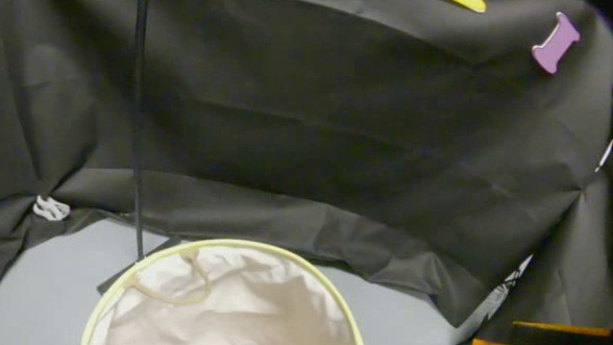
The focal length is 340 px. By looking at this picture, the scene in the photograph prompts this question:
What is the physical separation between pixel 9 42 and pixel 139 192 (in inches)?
22.19

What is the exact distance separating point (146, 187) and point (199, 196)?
147 mm

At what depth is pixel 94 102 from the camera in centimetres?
68.7

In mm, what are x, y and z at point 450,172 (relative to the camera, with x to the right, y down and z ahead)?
(393, -25, 849)

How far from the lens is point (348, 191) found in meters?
0.88

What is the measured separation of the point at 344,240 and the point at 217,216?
39.1 cm

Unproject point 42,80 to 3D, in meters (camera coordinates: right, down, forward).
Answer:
(-0.592, -0.311, 0.605)

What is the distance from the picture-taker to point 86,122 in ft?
2.31

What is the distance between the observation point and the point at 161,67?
63.2cm

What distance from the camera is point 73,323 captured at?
1.859 ft

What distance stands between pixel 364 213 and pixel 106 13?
2.807ft

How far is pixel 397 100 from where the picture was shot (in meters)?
0.71

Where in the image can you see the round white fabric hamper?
(121, 315)

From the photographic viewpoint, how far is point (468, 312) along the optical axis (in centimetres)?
97.9

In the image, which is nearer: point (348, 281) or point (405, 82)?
point (405, 82)

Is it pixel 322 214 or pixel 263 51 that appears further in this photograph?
pixel 322 214

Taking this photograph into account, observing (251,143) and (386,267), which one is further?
(386,267)

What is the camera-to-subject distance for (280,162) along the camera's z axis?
0.81m
